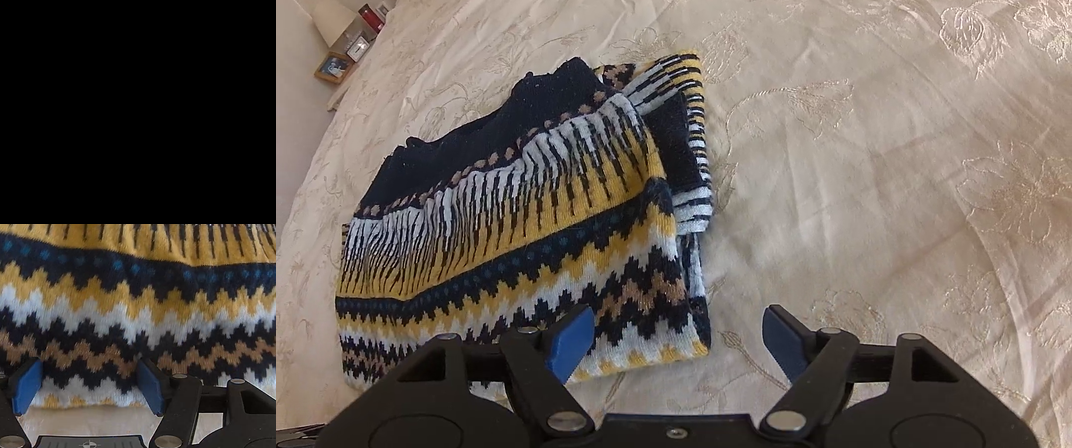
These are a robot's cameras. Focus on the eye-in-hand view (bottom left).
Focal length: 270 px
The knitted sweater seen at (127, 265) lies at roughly 5.8 inches from the camera.
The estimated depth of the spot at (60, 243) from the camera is 5.4 inches.
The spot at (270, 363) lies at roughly 6.7 inches from the camera.
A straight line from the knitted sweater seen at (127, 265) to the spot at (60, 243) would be 1.6 inches long.
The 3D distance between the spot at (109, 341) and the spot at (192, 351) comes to 2.0 inches.
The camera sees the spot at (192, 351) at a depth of 6.3 inches.
